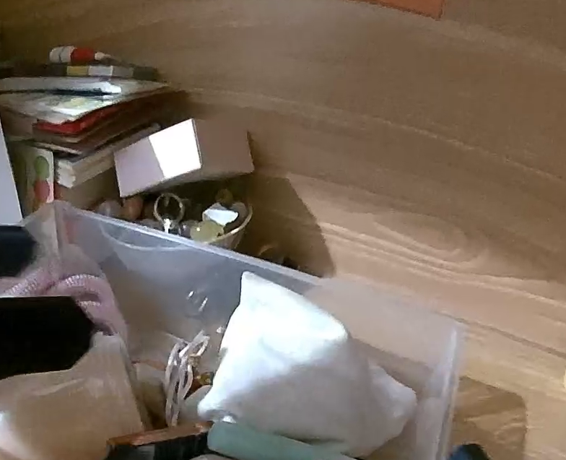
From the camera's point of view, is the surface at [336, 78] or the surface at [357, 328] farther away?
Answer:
the surface at [336, 78]
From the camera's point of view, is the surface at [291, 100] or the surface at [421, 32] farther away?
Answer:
the surface at [291, 100]
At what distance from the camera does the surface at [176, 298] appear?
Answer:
about 26.8 cm
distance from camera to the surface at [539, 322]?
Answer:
about 29.0 cm
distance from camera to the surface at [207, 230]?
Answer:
about 28.6 cm
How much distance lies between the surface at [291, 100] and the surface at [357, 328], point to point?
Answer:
about 17.3 cm
